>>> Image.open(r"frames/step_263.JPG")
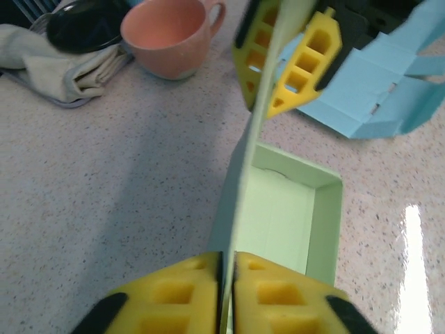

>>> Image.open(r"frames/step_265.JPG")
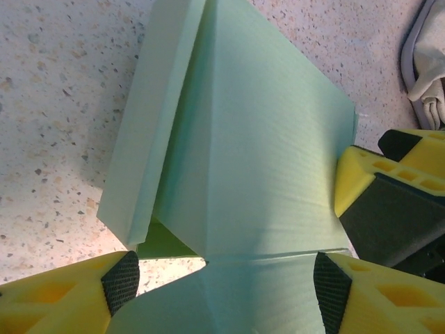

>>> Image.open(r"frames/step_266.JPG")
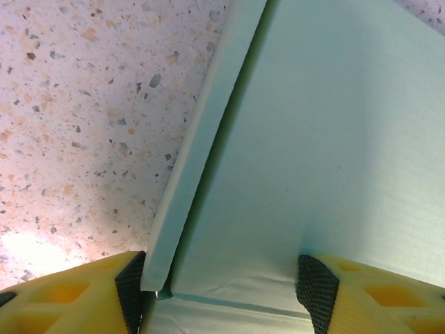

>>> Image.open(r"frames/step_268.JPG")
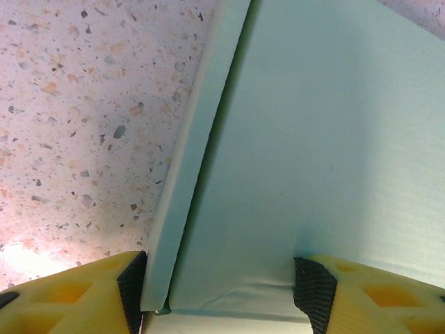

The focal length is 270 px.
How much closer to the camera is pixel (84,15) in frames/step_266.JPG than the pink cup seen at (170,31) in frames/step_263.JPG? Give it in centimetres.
30.6 centimeters.

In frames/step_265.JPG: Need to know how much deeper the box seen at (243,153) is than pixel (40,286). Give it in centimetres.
3.8 centimeters.

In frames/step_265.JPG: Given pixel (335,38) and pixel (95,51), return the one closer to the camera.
Pixel (95,51).

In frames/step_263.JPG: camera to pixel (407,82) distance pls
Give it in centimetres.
34.5 centimeters.

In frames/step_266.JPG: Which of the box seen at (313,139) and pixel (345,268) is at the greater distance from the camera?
The box seen at (313,139).

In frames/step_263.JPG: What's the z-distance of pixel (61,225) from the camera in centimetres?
32.2 centimeters.

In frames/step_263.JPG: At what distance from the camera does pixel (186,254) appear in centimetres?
28.9 centimeters.

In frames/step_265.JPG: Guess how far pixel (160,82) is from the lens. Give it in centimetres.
9.6 centimeters.

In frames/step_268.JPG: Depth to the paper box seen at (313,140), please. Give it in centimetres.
11.1 centimeters.

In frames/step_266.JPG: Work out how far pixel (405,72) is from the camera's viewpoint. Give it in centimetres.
12.3 centimeters.

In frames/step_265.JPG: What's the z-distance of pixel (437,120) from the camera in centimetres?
32.9 centimeters.

